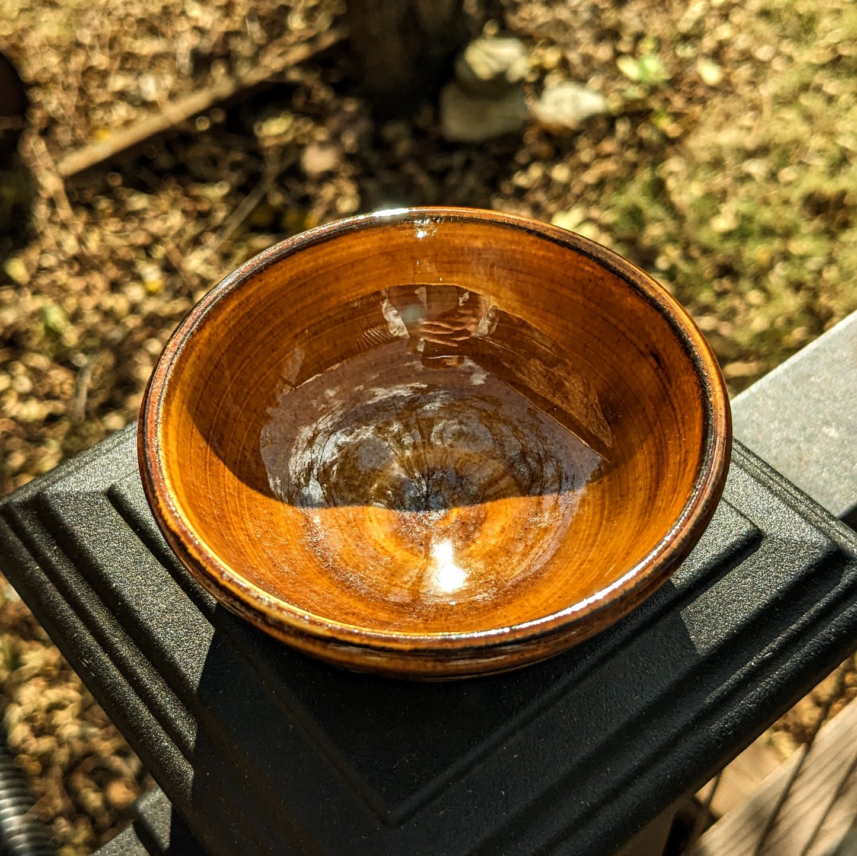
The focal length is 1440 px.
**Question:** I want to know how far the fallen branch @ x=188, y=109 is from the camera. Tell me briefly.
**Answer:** I'd say 6.9 ft.

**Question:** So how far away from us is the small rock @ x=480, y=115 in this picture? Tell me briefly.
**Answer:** Looks like 6.8 ft.

